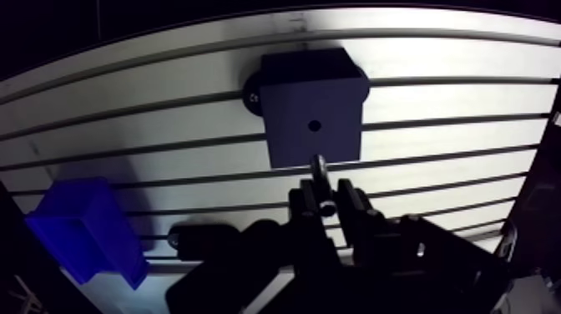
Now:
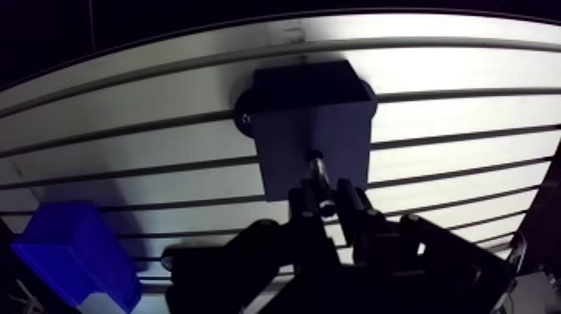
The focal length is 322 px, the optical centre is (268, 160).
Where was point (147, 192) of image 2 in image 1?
[158, 169]
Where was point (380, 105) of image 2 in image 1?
[372, 89]
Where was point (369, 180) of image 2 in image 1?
[361, 160]
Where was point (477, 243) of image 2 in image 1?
[467, 229]
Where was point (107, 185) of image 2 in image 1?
[120, 162]
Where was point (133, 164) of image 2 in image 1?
[147, 141]
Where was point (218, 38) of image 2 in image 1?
[230, 26]
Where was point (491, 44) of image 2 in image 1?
[474, 36]
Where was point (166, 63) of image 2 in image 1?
[183, 47]
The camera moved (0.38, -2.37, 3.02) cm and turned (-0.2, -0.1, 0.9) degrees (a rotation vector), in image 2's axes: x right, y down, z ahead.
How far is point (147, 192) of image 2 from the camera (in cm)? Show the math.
In image 1: (158, 169)
Lens distortion: too large to triangulate
Estimated depth ≈ 32.3 cm
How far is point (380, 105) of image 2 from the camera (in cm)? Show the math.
In image 1: (372, 89)
Lens distortion: too large to triangulate
Estimated depth ≈ 26.1 cm
